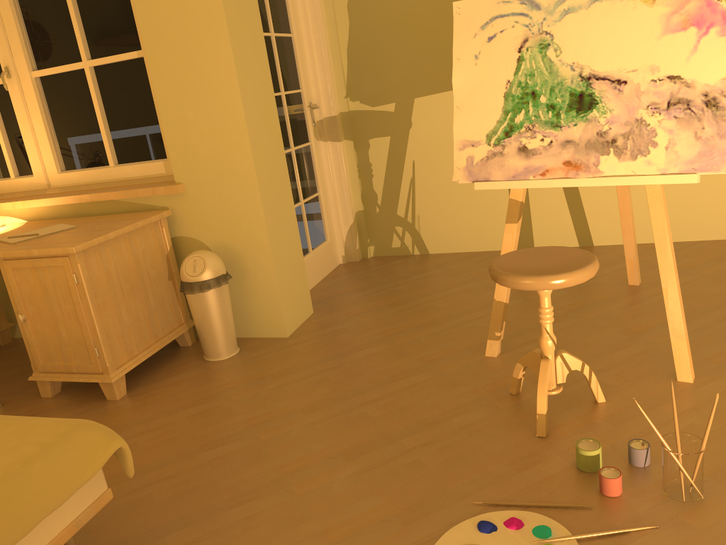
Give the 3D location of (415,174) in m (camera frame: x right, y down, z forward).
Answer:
(0.35, -0.65, 4.18)

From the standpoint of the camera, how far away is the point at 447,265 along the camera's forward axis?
4.03 m

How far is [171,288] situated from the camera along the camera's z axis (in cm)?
322

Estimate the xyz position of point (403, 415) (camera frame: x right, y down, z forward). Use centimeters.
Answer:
(15, 53, 233)

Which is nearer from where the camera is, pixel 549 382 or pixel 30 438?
pixel 30 438

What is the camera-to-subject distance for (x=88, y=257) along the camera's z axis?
270 cm

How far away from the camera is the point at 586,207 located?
3905 millimetres

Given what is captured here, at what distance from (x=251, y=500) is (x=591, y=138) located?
1.71m

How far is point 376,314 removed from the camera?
3.36 meters

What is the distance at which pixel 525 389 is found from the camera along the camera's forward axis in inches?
93.7

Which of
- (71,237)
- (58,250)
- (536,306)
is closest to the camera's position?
(58,250)

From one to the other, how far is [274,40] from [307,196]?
94cm

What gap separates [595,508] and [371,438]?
78 centimetres

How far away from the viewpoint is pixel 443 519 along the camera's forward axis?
1.75m

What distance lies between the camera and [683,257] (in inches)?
138

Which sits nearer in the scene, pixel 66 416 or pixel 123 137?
pixel 66 416

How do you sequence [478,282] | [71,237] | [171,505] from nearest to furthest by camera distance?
1. [171,505]
2. [71,237]
3. [478,282]

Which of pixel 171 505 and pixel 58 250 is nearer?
pixel 171 505

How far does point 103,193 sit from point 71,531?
2032 millimetres

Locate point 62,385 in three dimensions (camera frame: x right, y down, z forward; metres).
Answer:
(-1.47, 0.55, 3.06)

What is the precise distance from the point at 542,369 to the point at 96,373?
192cm

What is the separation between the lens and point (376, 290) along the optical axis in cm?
375

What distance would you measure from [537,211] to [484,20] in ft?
5.85
